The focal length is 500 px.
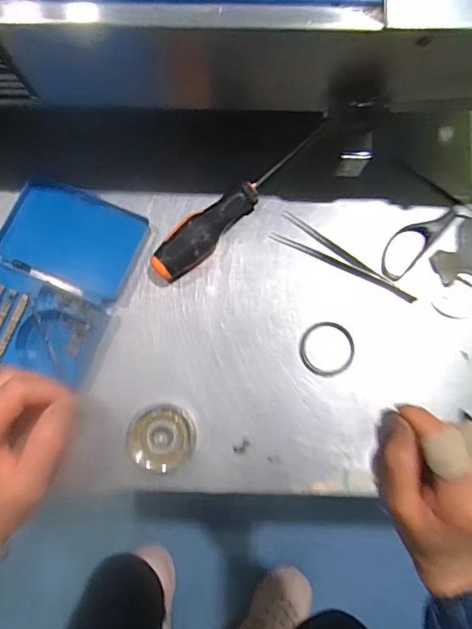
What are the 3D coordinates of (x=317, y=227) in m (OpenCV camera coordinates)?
(0.065, -0.070, 0.405)

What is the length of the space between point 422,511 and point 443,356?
113mm

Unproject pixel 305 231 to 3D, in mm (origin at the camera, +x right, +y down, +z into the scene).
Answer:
(56, -67, 405)

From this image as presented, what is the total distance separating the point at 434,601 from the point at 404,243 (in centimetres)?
26.2

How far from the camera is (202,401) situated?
38.6 centimetres

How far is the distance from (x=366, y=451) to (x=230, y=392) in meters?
0.110

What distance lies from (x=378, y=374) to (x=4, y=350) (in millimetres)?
278

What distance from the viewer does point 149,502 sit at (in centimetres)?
100.8

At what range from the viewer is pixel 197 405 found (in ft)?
1.267

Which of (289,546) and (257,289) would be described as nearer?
(257,289)

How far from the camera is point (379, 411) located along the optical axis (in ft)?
1.227

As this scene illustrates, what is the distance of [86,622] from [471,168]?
23.76 inches

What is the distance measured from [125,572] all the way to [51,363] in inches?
13.68

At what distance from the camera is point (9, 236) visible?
15.61 inches

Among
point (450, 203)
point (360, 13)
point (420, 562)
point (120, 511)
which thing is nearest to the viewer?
point (360, 13)

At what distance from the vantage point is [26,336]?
374 mm

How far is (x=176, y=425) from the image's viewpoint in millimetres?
368

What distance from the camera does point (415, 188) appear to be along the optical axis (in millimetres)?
414

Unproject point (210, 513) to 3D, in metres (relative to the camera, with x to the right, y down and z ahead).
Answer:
(-0.052, 0.406, 1.028)

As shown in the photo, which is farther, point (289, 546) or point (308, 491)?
point (289, 546)

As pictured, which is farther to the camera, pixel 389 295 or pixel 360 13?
pixel 389 295

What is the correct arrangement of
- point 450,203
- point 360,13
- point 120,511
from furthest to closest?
point 120,511, point 450,203, point 360,13

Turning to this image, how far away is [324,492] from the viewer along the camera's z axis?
369 mm
